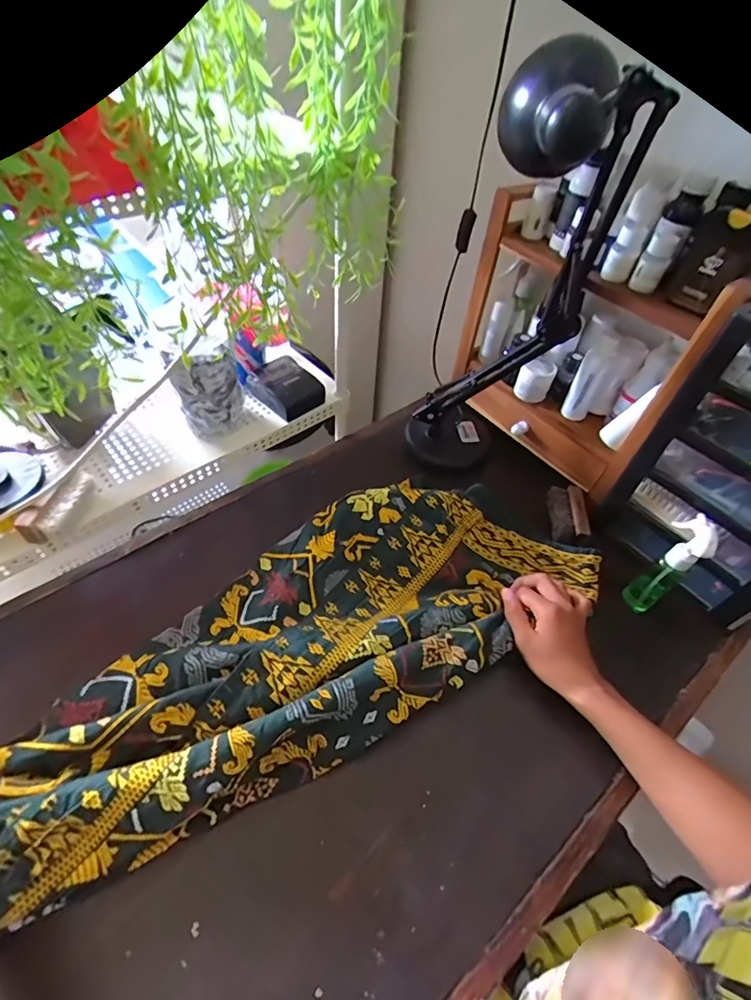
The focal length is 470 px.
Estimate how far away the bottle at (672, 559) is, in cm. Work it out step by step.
Edge pixels: (623, 600), (713, 524)
Real span parallel to the image plane ≈ 14.4 cm
Apparent span = √((713 − 623)² + (600 − 524)²) = 118 px
Distance from the camera = focal length × real span / apparent span = 470 × 14.4 / 118 = 57.4 cm
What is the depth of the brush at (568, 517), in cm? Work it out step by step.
Edge pixels: (570, 485), (570, 543)
Real span parallel to the image plane ≈ 8.5 cm
Apparent span = 543 − 485 = 58 px
Distance from the camera = focal length × real span / apparent span = 470 × 8.5 / 58 = 68.9 cm
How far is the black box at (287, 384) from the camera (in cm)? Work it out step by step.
Edge pixels: (265, 364), (317, 408)
Real span parallel to the image plane ≈ 10.1 cm
Apparent span = √((317 − 265)² + (408 − 364)²) = 68 px
Distance from the camera = focal length × real span / apparent span = 470 × 10.1 / 68 = 69.8 cm
